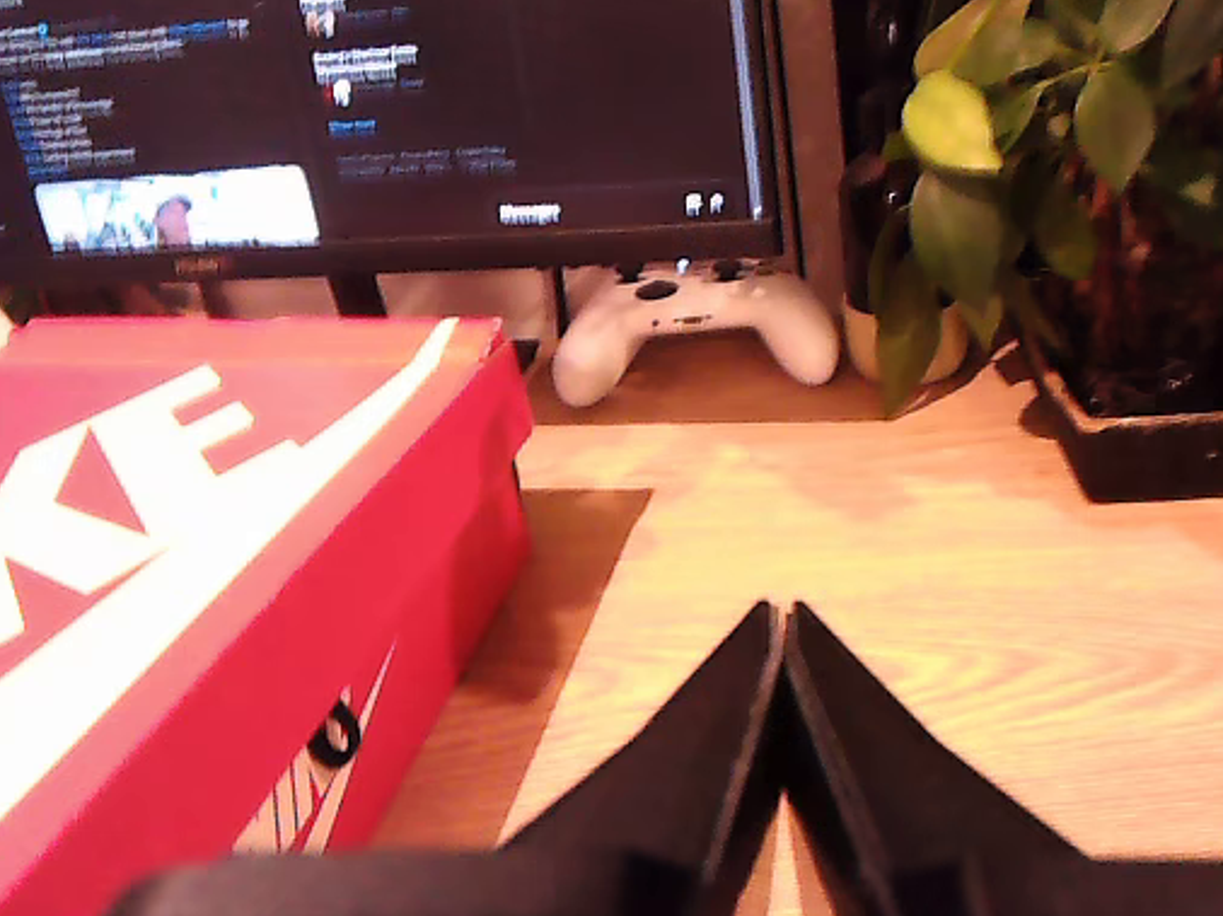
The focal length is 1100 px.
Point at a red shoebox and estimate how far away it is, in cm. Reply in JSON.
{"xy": [247, 528], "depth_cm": 32.2}
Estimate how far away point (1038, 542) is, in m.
0.452
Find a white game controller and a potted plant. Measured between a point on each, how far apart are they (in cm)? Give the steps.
White game controller: pixel (731, 293), depth ~ 60.6 cm
Potted plant: pixel (1214, 107), depth ~ 39.7 cm
Gap in the image plane ~ 18.6 cm
Depth gap = 60.6 - 39.7 = 20.9 cm
Distance = sqrt(gap in the image plane**2 + depth gap**2) = sqrt(18.6**2 + 20.9**2) = 28.0 cm
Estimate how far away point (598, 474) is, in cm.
54.1
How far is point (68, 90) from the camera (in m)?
0.503
